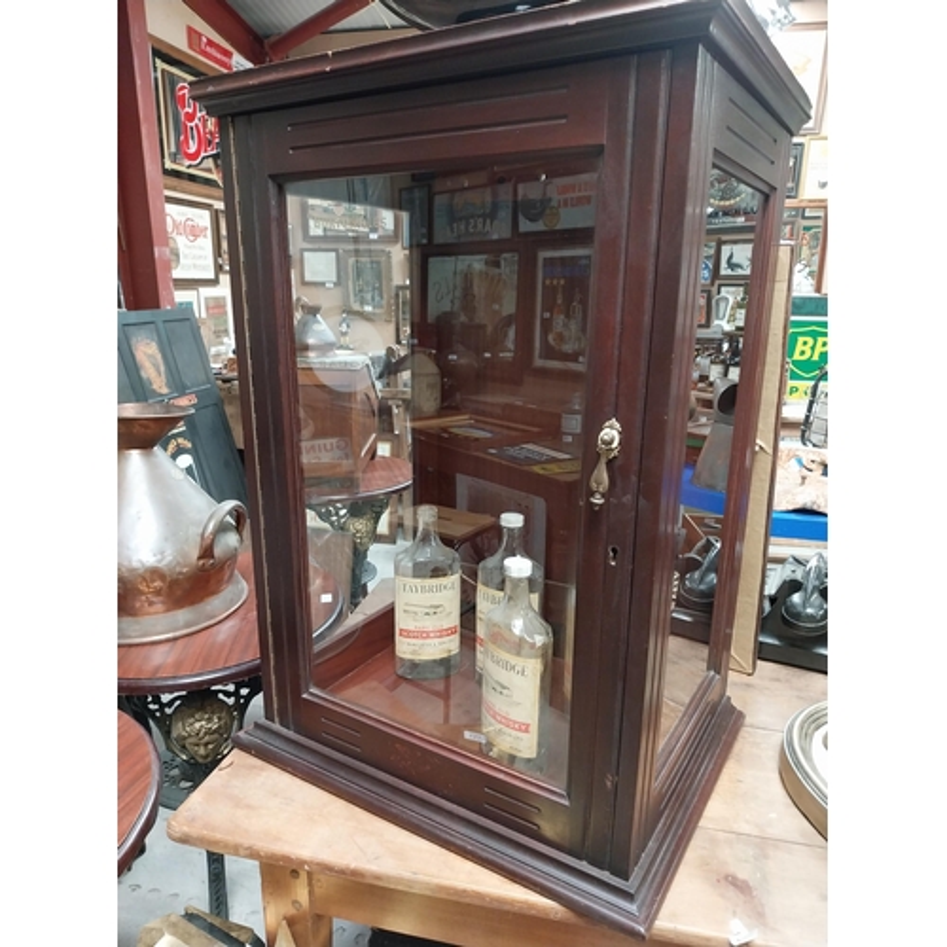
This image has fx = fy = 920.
Does the clear glass bottle with label at (x=518, y=677) fit in 0.03 m of space side to side? Format: JSON

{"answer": false}

Give an estimate of the overall length of the clear glass bottle with label at (x=518, y=677). In meters, please. Format: JSON

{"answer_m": 0.25}

Could you estimate how far the clear glass bottle with label at (x=518, y=677) is from the camera? In meters, please. Format: JSON

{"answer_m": 1.08}

Sanity check: how long is the copper kettle really? In meters, please. Format: JSON

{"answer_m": 0.38}

Which one is farther, camera-wise: the copper kettle or the round metal tray? Format: JSON

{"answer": "copper kettle"}

